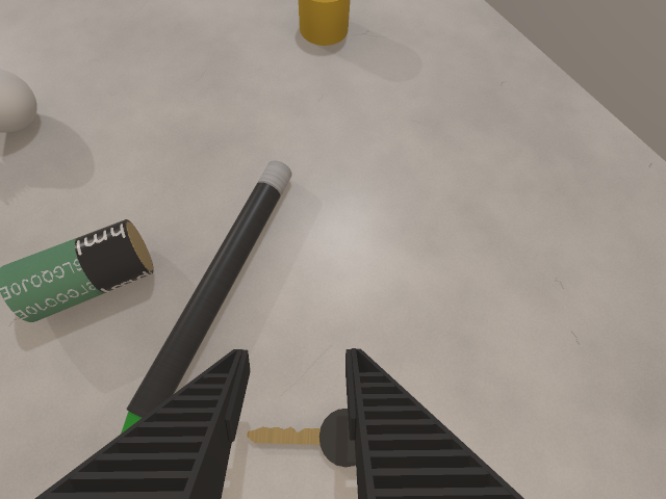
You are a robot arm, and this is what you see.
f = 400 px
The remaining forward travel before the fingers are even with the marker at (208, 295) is 3.5 cm.
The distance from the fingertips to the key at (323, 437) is 3.9 cm.
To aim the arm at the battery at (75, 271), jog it 8.9 cm left and 1.7 cm up.
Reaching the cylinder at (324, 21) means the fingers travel 1.0 cm right, 10.9 cm up and 16.3 cm forward.
